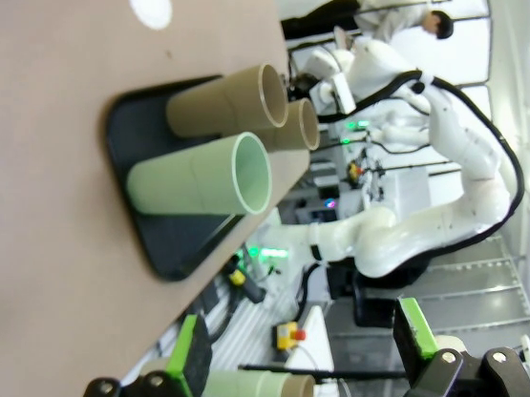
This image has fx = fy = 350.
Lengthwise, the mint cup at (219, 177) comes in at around 17.0 centimetres.
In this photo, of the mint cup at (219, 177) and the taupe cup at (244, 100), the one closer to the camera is the mint cup.
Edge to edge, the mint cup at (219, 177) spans 7.2 centimetres.
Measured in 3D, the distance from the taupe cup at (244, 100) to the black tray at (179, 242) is 22.2 centimetres.
